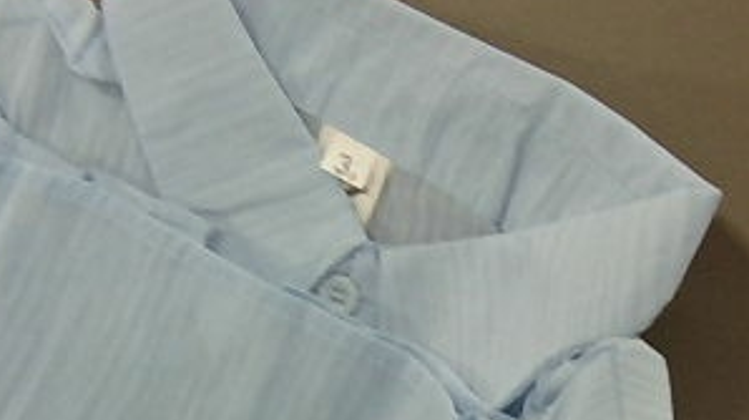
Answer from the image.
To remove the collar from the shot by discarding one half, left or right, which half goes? left
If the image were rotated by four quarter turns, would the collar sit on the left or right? left
